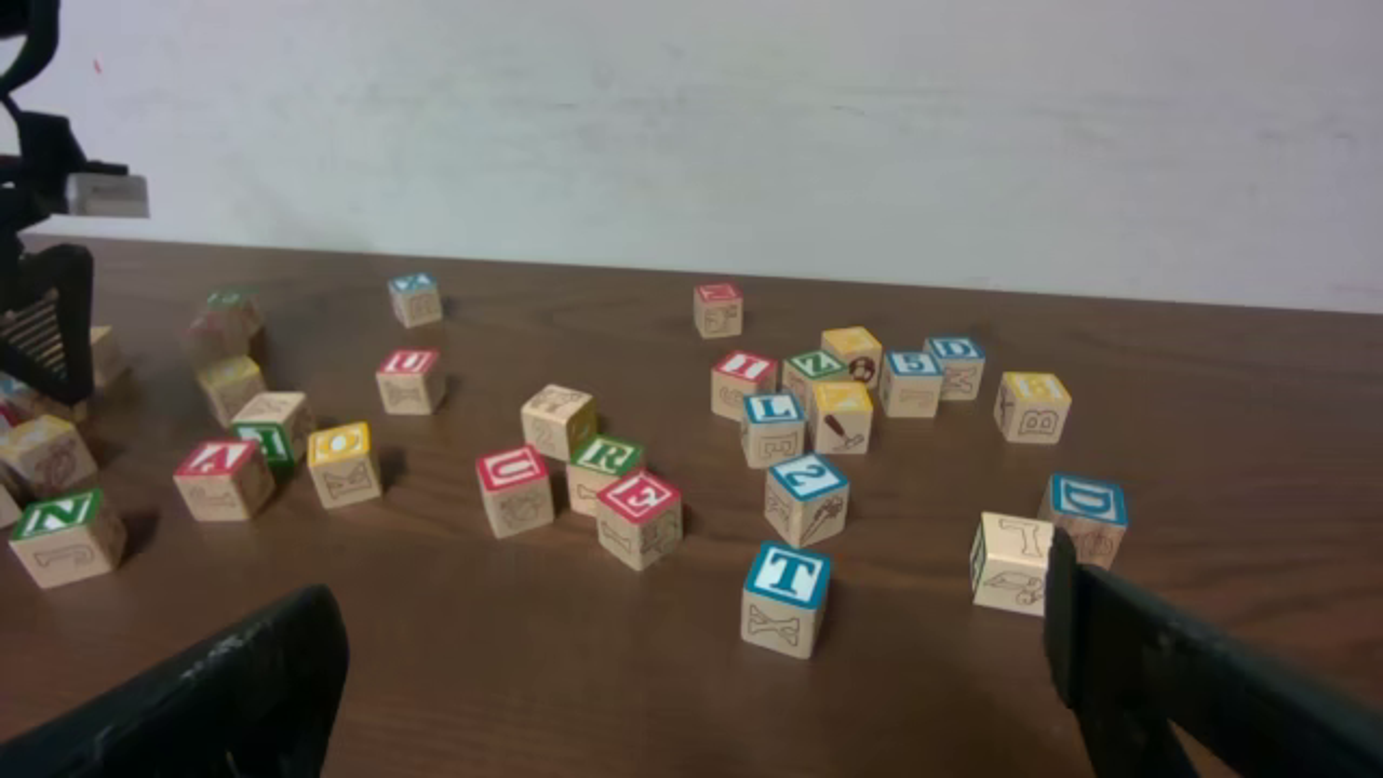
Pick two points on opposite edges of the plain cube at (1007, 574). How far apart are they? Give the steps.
True size ~ 3.9 cm
Edges: (1003, 608), (1016, 518)
Size in the image = sqrt((1016 - 1003)**2 + (608 - 518)**2) = 91 px
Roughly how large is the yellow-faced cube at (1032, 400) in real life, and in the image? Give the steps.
True size ~ 3.9 cm
Edges: (1030, 441), (1034, 374)
Size in the image = sqrt((1034 - 1030)**2 + (441 - 374)**2) = 67 px
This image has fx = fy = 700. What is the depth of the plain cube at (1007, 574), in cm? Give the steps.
Distance = focal length * true size / size in the image = 700 * 3.9 / 91 = 30.0 cm
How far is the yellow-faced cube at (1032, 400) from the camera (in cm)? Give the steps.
Distance = focal length * true size / size in the image = 700 * 3.9 / 67 = 40.7 cm
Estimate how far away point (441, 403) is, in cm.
45.3
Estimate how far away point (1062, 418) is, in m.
0.396
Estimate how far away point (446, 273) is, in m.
0.638
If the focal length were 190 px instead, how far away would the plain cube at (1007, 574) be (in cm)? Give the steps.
Distance = focal length * true size / size in the image = 190 * 3.9 / 91 = 8.1 cm
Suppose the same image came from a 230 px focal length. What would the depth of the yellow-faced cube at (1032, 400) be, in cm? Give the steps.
Distance = focal length * true size / size in the image = 230 * 3.9 / 67 = 13.4 cm
